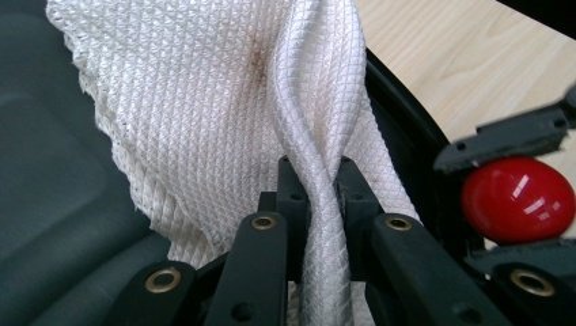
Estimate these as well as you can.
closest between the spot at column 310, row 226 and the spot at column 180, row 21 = the spot at column 310, row 226
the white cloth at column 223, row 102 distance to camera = 0.13 metres
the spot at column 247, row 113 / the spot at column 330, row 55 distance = 0.05 metres
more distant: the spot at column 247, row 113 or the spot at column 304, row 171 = the spot at column 247, row 113
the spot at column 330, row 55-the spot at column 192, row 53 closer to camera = the spot at column 330, row 55
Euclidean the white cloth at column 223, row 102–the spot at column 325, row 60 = 0.05 metres
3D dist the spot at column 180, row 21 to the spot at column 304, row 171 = 0.09 metres
